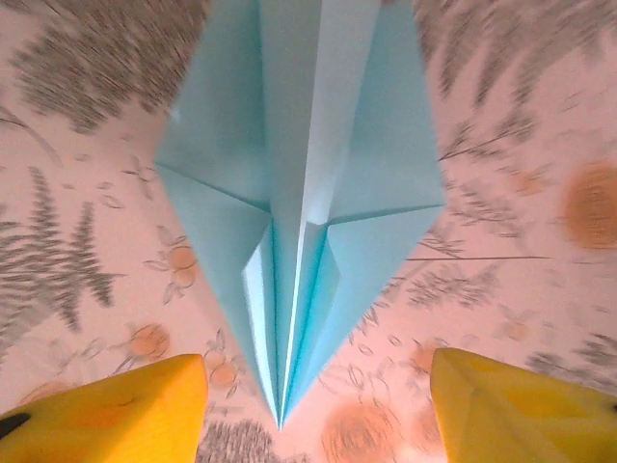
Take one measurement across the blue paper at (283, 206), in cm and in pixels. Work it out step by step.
Real span ~ 12.6 cm
Edges: (183, 224), (440, 180)
Span in the image = sqrt((440 - 183)**2 + (224 - 180)**2) = 261 px
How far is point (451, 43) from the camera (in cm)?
18.3
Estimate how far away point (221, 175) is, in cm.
17.3
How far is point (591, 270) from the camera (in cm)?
19.7
